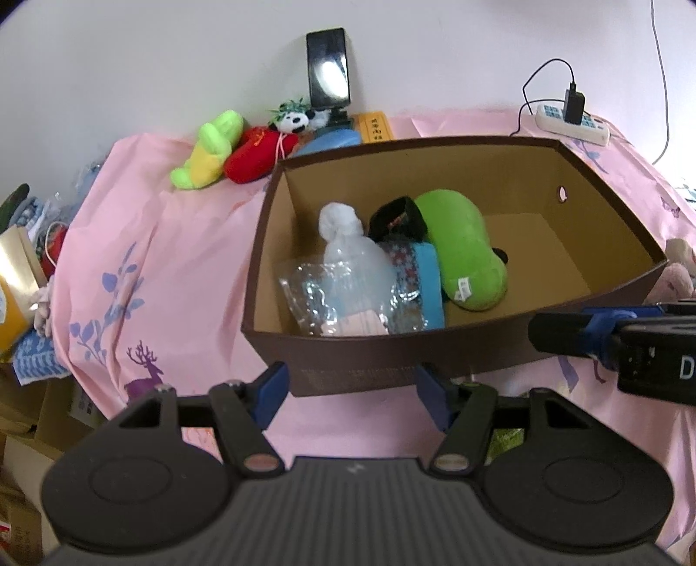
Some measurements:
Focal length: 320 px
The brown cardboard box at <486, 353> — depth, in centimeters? 20.2
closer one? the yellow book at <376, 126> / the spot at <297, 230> spot at <297, 230>
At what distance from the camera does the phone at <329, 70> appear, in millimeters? 482
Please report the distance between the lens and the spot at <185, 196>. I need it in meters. 0.498
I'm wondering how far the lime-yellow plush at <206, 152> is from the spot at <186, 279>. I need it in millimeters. 235
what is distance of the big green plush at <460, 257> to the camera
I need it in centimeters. 26.1
